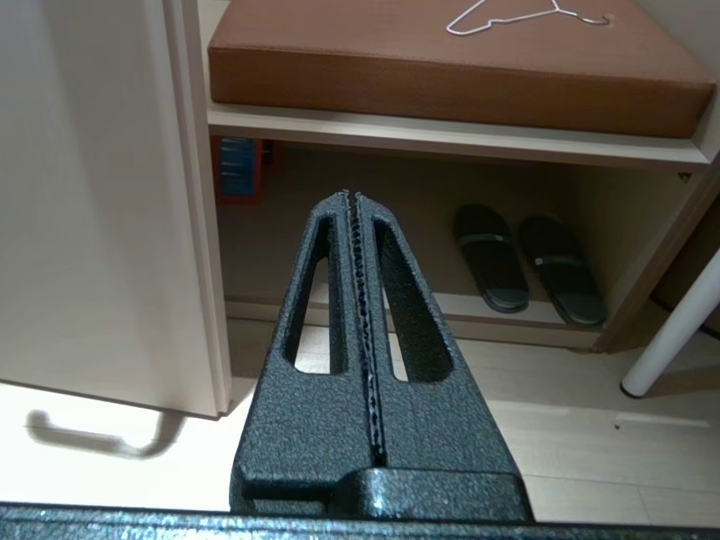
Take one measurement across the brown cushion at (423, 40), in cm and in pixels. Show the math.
Real span ≈ 65.5 cm
Opposite edges: (219, 24), (698, 62)
Span in the image = √((698 - 219)² + (62 - 24)²) = 481 px
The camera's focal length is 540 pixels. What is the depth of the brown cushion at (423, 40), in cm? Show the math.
Depth = focal length · real span / span in the image = 540 · 65.5 / 481 = 73.5 cm
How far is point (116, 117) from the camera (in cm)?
52.9
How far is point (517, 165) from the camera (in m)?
1.263
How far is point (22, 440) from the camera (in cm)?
85.1
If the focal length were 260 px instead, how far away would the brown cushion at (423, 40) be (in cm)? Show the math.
Depth = focal length · real span / span in the image = 260 · 65.5 / 481 = 35.4 cm
